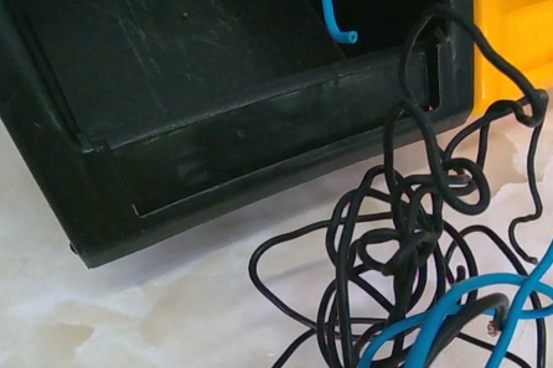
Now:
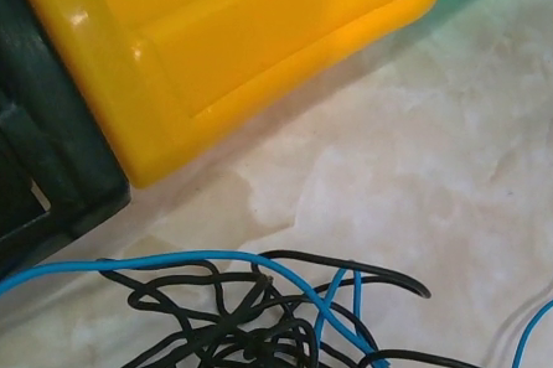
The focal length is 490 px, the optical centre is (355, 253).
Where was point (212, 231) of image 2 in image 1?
[487, 169]
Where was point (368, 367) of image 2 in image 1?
moved
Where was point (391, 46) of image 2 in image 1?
out of view
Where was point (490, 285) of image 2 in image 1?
out of view
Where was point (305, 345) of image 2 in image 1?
moved
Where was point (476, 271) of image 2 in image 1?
out of view
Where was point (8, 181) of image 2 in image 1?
[423, 85]
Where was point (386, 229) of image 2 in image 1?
out of view
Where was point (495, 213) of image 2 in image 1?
out of view
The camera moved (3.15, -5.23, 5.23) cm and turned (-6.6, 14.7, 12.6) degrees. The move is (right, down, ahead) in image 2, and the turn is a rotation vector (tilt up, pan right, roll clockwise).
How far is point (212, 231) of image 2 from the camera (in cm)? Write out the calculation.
Match in image 1: (487, 169)
Lens distortion: small
With the camera's turn undone = (487, 169) rotated by (6.6, -14.7, -12.6) degrees = (334, 100)
Shift in y = 100 - 231 = -131 px
Pixels from centre = 100 - 253 = -153 px
Depth = (focal length * move down - pixels from centre * move ahead) / shift = (490 * (-5.23) - (-153) * 5.23) / (-131) = (-2562.7 - (-800.19)) / (-131) = -1762.51 / (-131) = 13.5 cm
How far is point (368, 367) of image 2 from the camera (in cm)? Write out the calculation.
Match in image 1: it moved, so can't triangulate
Estimated depth: about 13.2 cm
